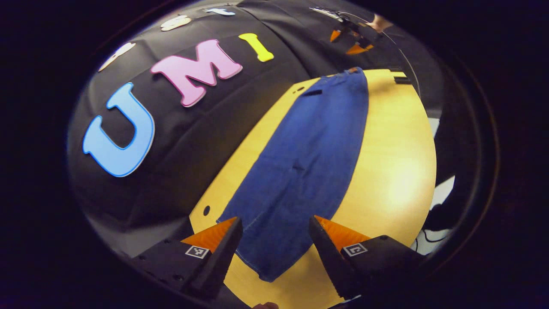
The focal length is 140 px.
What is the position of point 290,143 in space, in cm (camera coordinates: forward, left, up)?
(40.7, -4.7, 4.3)

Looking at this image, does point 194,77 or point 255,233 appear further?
point 194,77

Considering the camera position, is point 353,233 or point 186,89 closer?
point 353,233

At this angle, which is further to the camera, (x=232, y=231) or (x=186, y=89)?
(x=186, y=89)

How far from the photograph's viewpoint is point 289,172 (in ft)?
1.10

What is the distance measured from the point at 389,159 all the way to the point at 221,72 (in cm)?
64.7

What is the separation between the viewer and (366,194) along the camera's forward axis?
0.643 ft

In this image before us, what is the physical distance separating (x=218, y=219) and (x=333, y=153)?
1.281 feet

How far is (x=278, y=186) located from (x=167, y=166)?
0.41 metres

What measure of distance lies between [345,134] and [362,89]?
27.5 cm

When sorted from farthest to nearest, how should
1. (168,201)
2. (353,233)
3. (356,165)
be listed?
(168,201)
(356,165)
(353,233)

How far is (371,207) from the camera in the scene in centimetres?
17.4

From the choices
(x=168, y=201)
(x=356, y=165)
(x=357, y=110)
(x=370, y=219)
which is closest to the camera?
(x=370, y=219)

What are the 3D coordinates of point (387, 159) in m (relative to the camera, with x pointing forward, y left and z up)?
(0.201, -0.221, -0.007)

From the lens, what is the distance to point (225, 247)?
7.9cm

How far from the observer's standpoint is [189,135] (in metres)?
0.43

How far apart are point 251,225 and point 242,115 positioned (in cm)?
51.0

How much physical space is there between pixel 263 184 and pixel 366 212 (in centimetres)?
26.2

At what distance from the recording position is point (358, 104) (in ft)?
1.11

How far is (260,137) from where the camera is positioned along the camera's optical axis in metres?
0.56

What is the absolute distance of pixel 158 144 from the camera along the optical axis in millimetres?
346

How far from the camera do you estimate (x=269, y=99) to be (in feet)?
2.23

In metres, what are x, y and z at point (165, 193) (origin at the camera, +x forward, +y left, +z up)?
(0.399, 0.433, -0.165)
